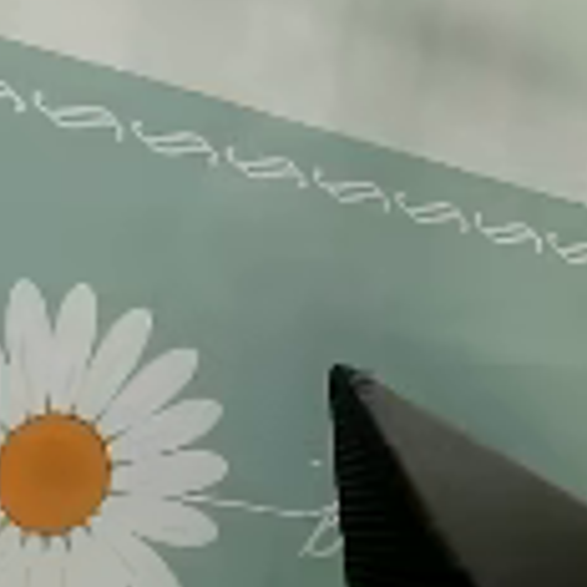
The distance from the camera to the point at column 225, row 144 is 16.1 in.
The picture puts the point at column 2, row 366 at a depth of 14.6 in.
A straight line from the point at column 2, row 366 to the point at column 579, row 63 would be 10.1 in long.
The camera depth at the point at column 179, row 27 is 15.8 in.
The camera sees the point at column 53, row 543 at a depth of 14.9 in.
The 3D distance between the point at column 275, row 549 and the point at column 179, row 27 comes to 7.0 in.
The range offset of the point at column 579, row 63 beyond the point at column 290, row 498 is 2.6 in.
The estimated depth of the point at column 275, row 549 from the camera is 16.3 in.
